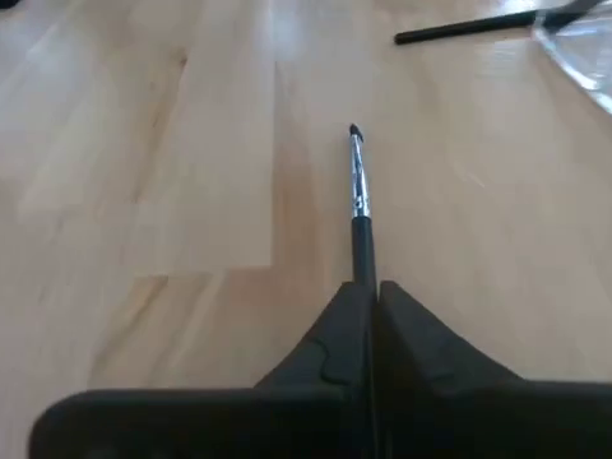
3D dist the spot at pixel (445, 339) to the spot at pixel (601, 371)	7.8 cm
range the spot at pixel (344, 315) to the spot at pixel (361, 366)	1.9 cm
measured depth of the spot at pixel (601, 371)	11.6 cm
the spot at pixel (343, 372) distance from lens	6.1 cm
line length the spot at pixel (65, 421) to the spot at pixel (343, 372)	3.7 cm
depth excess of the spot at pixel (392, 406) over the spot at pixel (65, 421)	4.3 cm
